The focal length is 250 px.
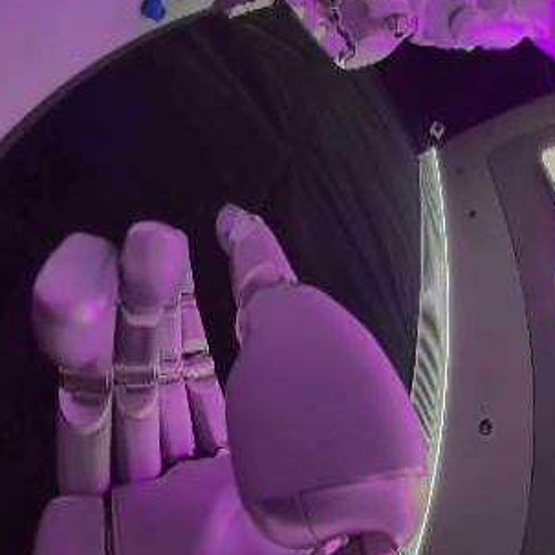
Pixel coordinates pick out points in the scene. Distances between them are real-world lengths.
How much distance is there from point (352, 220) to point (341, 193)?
12.5 cm

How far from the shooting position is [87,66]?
0.158 m

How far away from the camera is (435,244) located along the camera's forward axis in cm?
207.9

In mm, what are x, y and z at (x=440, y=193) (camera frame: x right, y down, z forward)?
(1744, -739, 2344)

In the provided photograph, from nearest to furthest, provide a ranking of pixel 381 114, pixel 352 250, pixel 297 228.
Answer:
pixel 297 228 < pixel 352 250 < pixel 381 114

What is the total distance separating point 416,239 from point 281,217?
171.8 centimetres

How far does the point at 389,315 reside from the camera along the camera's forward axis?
1.421 m

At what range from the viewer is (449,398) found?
1426 millimetres

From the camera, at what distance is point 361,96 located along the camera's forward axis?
5.540 feet

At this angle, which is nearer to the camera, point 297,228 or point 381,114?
point 297,228

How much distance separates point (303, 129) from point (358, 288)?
63.4 cm

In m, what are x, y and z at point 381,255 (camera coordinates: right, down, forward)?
(0.631, -0.113, 1.450)

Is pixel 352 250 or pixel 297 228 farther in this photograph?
pixel 352 250

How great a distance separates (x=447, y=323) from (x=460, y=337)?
6.34 inches

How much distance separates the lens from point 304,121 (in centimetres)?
104.1

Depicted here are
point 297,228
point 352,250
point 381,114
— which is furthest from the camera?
point 381,114

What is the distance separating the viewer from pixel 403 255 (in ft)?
5.755

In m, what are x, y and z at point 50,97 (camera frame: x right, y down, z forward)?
(-0.187, -0.133, 0.136)

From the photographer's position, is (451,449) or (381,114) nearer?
(451,449)

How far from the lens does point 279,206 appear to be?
846 millimetres

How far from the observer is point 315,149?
1073 mm

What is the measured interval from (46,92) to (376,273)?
4.714 ft

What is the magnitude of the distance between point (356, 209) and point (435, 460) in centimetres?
135.6
